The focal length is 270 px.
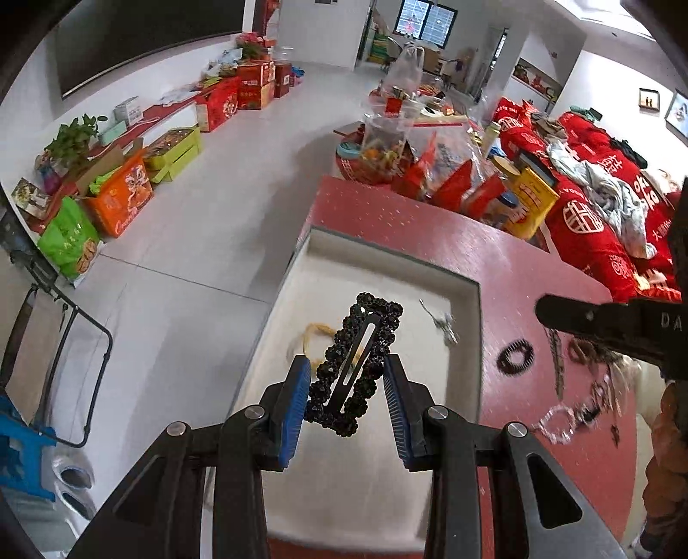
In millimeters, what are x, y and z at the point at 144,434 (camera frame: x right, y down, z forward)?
(-618, 432, 547)

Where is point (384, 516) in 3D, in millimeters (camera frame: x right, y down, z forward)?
(33, 196, 170)

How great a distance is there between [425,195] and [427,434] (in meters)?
0.655

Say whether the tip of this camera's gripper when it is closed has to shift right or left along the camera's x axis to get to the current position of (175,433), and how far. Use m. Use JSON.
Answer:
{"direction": "left", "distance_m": 0.052}

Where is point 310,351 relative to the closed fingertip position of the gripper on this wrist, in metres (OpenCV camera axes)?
(-0.033, 0.020, 0.111)

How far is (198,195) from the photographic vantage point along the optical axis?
3.598ft

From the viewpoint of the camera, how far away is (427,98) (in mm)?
853

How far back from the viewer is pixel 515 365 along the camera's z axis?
0.886 feet

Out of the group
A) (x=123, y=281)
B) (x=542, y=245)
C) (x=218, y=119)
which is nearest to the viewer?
(x=123, y=281)

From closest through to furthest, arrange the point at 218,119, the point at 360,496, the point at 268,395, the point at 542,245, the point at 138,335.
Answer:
the point at 268,395 < the point at 360,496 < the point at 138,335 < the point at 542,245 < the point at 218,119

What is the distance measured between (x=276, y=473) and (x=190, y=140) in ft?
5.379

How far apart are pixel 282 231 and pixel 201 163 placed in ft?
2.623

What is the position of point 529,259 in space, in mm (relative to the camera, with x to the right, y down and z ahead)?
(333, -62, 397)

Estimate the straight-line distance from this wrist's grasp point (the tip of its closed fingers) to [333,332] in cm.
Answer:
12.3

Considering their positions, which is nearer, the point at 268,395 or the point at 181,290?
the point at 268,395

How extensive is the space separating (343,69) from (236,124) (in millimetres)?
3187

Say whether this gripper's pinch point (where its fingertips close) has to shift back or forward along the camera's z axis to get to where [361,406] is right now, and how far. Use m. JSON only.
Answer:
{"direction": "back", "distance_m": 0.021}

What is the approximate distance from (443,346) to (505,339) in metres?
0.104

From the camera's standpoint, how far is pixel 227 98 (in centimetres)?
145.5

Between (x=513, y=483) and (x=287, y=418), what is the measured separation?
6.8 centimetres

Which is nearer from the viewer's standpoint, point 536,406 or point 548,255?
point 536,406

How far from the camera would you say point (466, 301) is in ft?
0.962

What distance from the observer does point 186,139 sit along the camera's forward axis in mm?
1105

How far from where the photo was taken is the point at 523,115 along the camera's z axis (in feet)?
5.822

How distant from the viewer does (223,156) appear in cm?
130.6

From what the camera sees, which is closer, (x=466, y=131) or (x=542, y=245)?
(x=466, y=131)

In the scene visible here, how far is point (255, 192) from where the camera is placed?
1.163m
